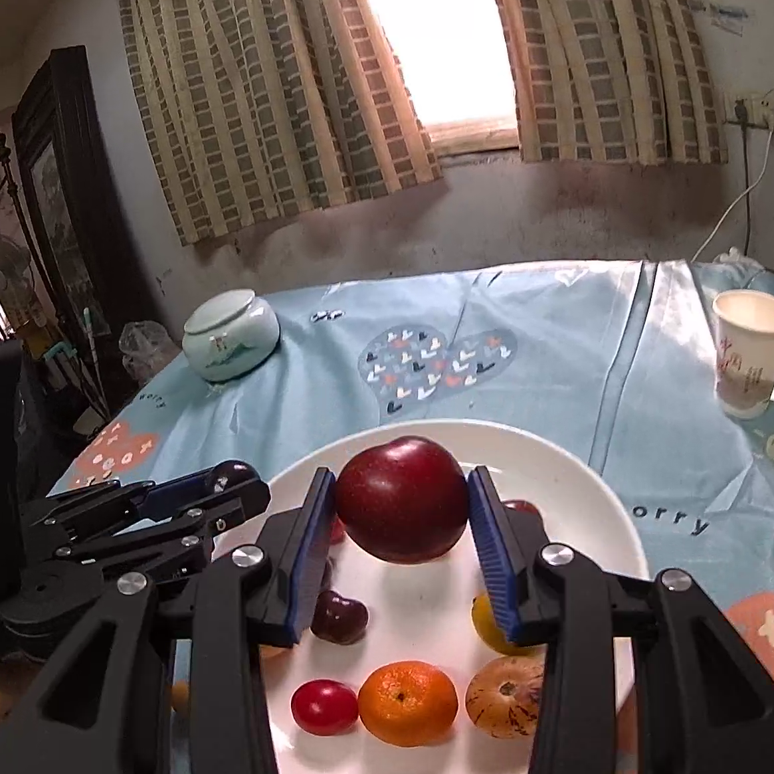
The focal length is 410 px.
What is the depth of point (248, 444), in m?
0.38
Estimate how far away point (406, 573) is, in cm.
22.7
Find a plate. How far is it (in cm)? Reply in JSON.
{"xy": [543, 453], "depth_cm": 24.6}
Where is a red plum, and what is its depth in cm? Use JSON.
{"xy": [402, 509], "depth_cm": 10.5}
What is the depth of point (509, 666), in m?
0.14
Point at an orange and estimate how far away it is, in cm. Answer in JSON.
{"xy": [408, 702], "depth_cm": 13.2}
